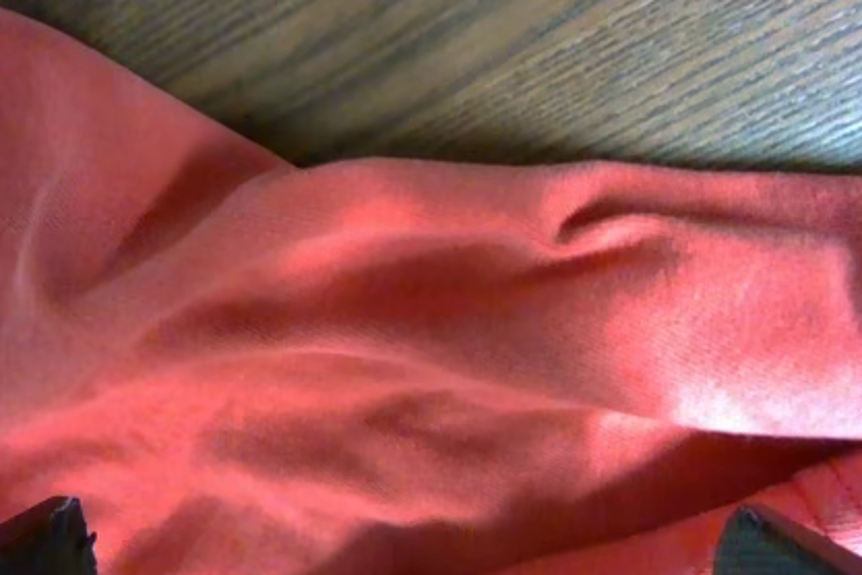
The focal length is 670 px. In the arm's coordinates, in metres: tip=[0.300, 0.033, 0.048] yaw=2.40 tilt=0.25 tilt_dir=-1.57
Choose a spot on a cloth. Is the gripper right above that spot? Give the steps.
Cloth: at (412, 391)
Going straight down, the gripper lands at: (446, 387)
Offset right in the image ≈ -0.008 m
Offset up in the image ≈ -0.003 m
Image right, in the arm's axes = (cos(yaw), sin(yaw)) = (cos(2.40), sin(2.40)) = (-0.737, 0.675)
Image up, in the arm's axes = (-sin(yaw), cos(yaw)) = (-0.675, -0.737)
Move = offset right × image right + offset up × image up = -0.008 × (-0.737, 0.675) + (-0.003) × (-0.675, -0.737) = (0.008, -0.003) m
Goal = tip + move = (0.300, 0.033) + (0.008, -0.003) = (0.308, 0.030) m
Distance to move = √(0.008² + (-0.003)²) = 0.009 m
Lined up (within 0.02 m)? 0.009 < 0.02, so yes
